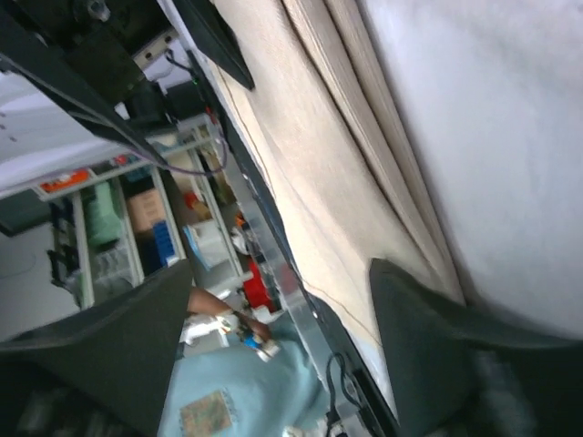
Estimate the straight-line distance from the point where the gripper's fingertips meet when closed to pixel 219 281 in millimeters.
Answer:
2405

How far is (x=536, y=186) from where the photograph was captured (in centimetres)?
6.8

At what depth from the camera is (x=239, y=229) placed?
8.112ft

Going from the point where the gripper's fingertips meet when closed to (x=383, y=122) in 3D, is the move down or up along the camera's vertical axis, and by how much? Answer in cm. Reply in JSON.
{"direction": "up", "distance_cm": 5.0}

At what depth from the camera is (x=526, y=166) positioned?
6.8cm

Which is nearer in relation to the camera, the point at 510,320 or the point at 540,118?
the point at 540,118

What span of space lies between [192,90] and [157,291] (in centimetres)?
55.4

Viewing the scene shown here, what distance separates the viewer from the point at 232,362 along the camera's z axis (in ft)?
3.621

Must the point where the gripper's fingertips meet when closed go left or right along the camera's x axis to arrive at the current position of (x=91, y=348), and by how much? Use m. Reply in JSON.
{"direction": "left", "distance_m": 0.037}

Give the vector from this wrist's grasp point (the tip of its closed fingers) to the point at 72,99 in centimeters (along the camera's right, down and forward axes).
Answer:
(-12.9, -9.3, 6.6)

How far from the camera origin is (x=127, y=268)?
95.79 inches

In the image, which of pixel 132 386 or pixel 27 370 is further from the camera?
pixel 132 386

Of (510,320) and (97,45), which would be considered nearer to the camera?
(510,320)

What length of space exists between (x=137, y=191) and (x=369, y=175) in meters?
3.037

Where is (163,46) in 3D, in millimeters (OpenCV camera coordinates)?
(-102, -136, 277)

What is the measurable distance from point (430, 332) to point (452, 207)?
3.5cm

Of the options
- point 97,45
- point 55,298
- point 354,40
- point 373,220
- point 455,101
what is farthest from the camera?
point 55,298

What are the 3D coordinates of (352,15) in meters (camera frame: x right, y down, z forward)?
(0.017, -0.058, 0.101)

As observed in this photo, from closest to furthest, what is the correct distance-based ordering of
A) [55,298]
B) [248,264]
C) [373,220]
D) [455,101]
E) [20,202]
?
[455,101] < [373,220] < [248,264] < [55,298] < [20,202]

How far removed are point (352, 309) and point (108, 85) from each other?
0.775ft

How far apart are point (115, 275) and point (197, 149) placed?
118.5 cm

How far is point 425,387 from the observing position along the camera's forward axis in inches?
3.40

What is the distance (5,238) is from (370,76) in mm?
3624

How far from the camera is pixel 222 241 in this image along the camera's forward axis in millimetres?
2450

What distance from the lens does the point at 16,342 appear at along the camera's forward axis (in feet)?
0.236

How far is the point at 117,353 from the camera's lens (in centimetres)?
8.6

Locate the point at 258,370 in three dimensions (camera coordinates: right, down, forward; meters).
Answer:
(-0.109, 0.458, 1.089)
